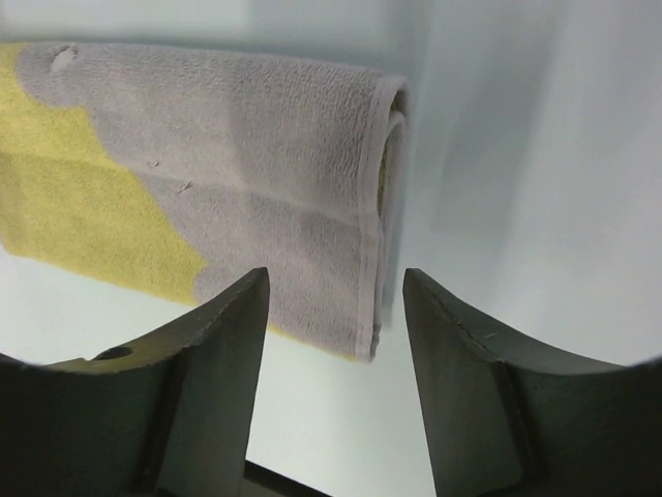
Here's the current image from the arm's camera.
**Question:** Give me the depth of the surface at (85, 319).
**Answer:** 32.3cm.

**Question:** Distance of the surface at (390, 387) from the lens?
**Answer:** 23.4cm.

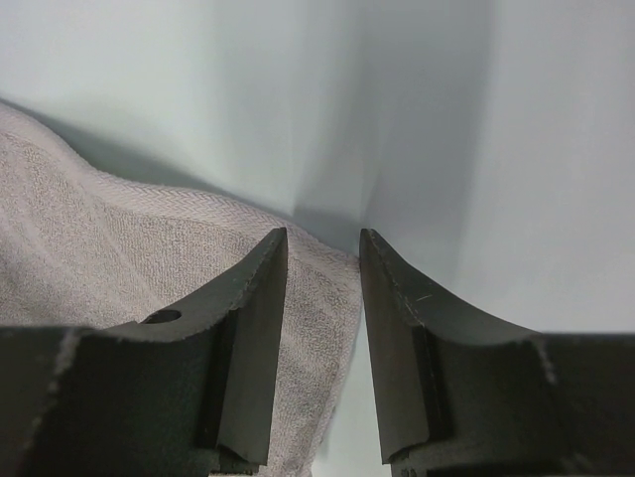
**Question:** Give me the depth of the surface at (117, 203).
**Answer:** 19.1cm.

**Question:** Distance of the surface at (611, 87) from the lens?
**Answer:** 12.3cm.

